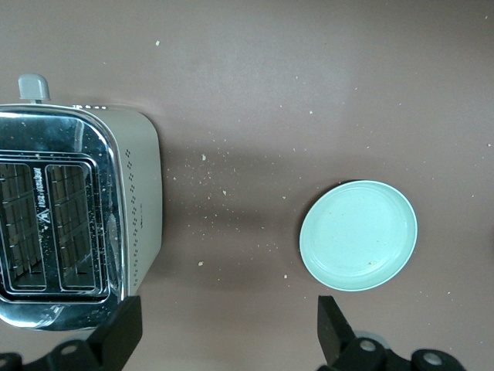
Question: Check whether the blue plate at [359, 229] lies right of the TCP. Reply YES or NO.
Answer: YES

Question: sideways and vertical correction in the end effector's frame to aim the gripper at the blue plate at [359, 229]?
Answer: Go 19.8 cm right and 3.8 cm down.

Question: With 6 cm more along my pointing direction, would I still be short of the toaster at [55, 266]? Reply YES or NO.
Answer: YES

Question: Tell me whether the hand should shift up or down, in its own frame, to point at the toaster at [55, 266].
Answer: It's down.

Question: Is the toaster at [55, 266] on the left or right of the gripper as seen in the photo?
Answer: Left, no doubt.

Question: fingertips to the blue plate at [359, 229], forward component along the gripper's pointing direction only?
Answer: Looks like 34.5 cm.

